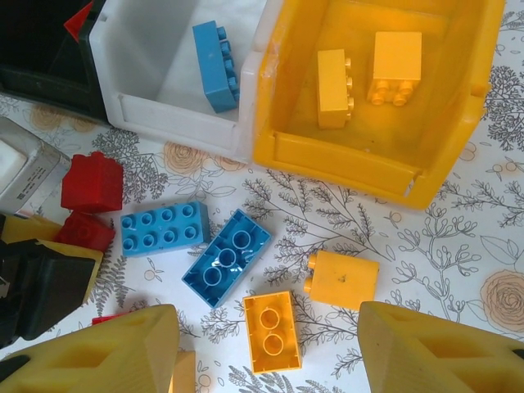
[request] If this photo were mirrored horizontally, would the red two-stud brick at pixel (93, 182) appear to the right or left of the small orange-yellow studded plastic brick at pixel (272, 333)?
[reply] right
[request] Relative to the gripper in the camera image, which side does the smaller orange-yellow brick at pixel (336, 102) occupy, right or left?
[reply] right
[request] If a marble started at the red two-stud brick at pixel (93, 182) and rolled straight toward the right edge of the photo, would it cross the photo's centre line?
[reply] yes
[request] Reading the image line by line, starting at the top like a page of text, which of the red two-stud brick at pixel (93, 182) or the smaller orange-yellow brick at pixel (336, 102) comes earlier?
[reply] the smaller orange-yellow brick
